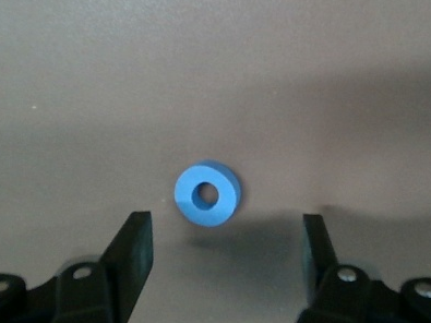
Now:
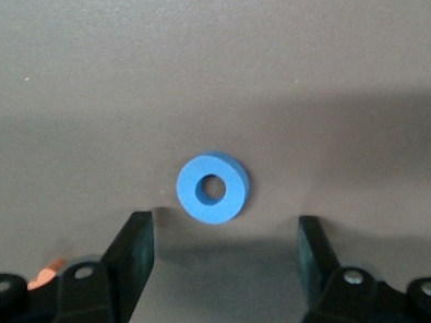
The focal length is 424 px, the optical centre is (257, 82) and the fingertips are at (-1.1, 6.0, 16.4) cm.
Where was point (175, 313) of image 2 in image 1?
[179, 308]
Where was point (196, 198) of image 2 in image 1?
[193, 203]
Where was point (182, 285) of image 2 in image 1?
[184, 282]
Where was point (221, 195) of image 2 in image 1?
[215, 200]
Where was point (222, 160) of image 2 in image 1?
[214, 169]
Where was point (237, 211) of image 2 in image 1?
[230, 213]
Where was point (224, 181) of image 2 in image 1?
[217, 188]
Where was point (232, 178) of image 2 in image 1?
[224, 185]
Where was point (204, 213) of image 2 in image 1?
[201, 217]
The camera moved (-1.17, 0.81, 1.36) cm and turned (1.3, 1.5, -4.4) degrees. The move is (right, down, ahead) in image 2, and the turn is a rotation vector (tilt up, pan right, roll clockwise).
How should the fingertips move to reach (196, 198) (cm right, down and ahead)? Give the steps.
In image 1: (193, 203)
Lens distortion: small
Corrected for the turn = (193, 203) rotated by (-1.3, -1.5, 4.4) degrees = (172, 208)
Disparity in x = 172 - 196 = -24 px
Pixels from centre = 172 - 257 = -85 px
Depth = (focal length * move right - pixels from centre * move ahead) / disparity = (424 * (-1.17) - (-85) * 1.36) / (-24) = (-496.08 - (-115.6)) / (-24) = -380.48 / (-24) = 15.9 cm
Right of the camera = (x - centre x) * depth / focal length = (196 - 257) * 15.9 / 424 = -2.3 cm
Down from the camera = (y - centre y) * depth / focal length = (198 - 82) * 15.9 / 424 = 4.4 cm
Offset = (right, down, depth) - fingertips = (-2.3, 4.4, 15.9) - (-1.1, 6.0, 16.4) = (-1.2, -1.6, -0.5) cm
If I closed now, would that point be between the fingertips? maybe
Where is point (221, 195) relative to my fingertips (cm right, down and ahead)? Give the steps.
In image 1: (215, 200)
Lens distortion: small
Corrected for the turn = (215, 200) rotated by (-1.3, -1.5, 4.4) degrees = (194, 207)
Disparity in x = 194 - 221 = -27 px
Pixels from centre = 194 - 257 = -63 px
Depth = (focal length * move right - pixels from centre * move ahead) / disparity = (424 * (-1.17) - (-63) * 1.36) / (-27) = (-496.08 - (-85.68)) / (-27) = -410.4 / (-27) = 15.2 cm
Right of the camera = (x - centre x) * depth / focal length = (221 - 257) * 15.2 / 424 = -1.3 cm
Down from the camera = (y - centre y) * depth / focal length = (195 - 82) * 15.2 / 424 = 4.1 cm
Offset = (right, down, depth) - fingertips = (-1.3, 4.1, 15.2) - (-1.1, 6.0, 16.4) = (-0.2, -1.9, -1.2) cm
If I closed now, would that point be between the fingertips? no
